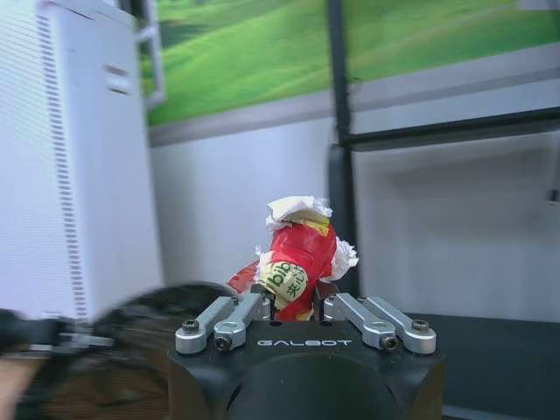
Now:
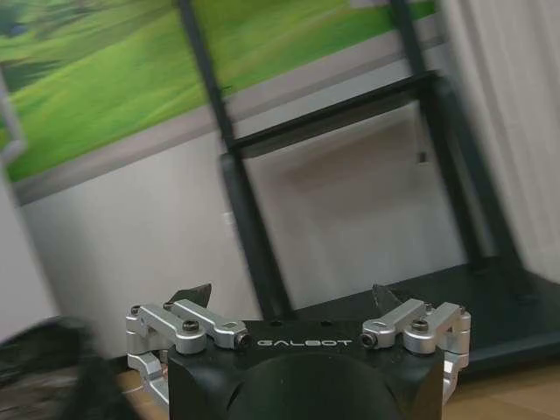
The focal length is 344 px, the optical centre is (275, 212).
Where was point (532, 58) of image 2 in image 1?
out of view
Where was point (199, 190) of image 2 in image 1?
[301, 170]
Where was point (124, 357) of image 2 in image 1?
hidden
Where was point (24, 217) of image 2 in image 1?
[151, 158]
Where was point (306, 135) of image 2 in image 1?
[424, 142]
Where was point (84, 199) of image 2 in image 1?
[200, 154]
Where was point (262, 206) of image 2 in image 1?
[358, 201]
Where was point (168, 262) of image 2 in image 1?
[257, 229]
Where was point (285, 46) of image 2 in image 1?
[427, 43]
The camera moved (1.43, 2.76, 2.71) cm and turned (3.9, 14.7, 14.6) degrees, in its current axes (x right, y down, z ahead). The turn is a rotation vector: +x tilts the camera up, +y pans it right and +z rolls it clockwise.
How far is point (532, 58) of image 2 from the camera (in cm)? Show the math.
In image 1: out of view, so can't triangulate
Estimated depth ≈ 77.7 cm
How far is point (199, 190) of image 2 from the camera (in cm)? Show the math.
In image 1: (301, 170)
Lens distortion: small
Without the rotation = (301, 170) rotated by (-3.9, -14.7, -14.6) degrees = (204, 199)
Parallax in y = 199 − 190 = 9 px, too small to triangulate
Estimated depth ≈ 110.4 cm
